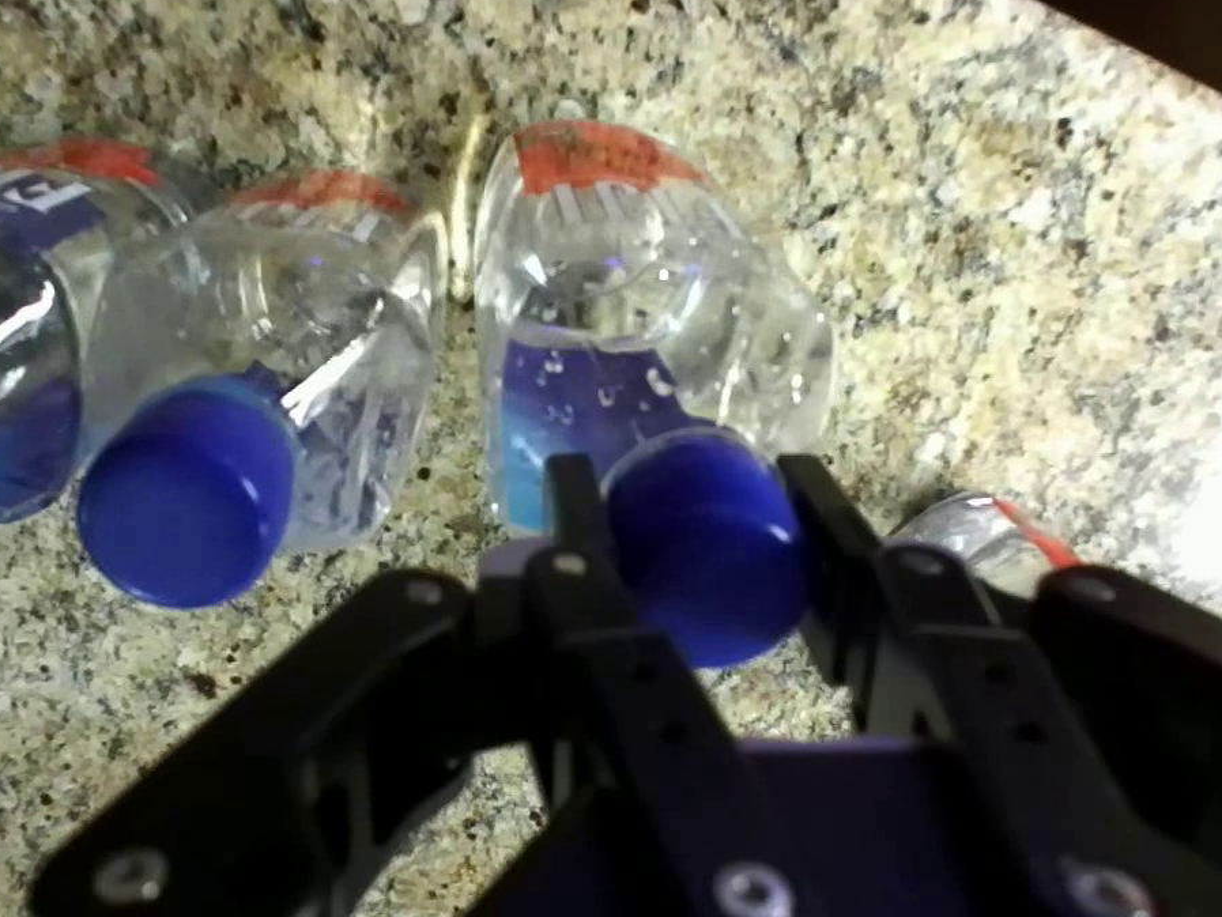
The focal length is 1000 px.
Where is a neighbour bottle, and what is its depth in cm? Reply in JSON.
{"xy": [249, 472], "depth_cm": 14.8}
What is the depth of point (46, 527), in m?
0.348
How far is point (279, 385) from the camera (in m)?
0.173
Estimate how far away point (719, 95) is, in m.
0.299
